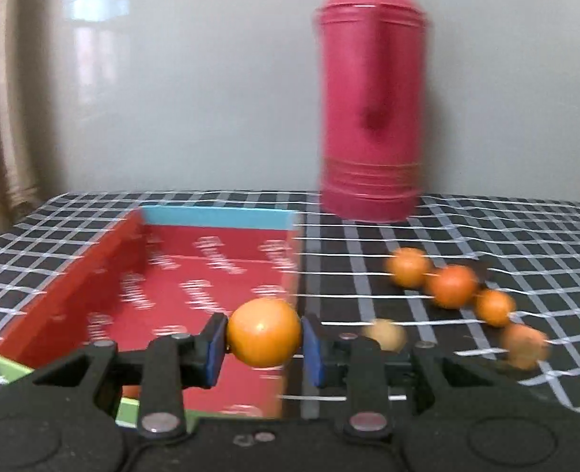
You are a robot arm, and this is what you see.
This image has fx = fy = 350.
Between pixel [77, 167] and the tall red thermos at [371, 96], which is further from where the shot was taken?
pixel [77, 167]
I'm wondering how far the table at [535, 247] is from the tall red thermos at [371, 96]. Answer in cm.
29.0
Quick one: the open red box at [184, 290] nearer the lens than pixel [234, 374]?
No.
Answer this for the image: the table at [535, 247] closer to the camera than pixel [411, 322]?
No.
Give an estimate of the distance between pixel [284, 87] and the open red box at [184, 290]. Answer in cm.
37.1
